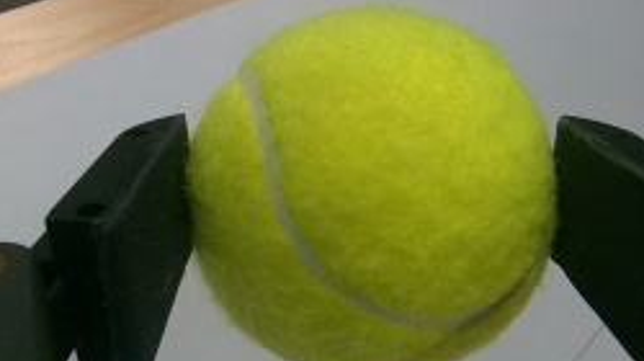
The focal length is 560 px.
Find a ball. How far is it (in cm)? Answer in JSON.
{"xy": [374, 192], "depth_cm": 8.8}
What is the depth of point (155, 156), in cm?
9.3
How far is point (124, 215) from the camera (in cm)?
7.8
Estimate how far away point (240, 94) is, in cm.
9.8
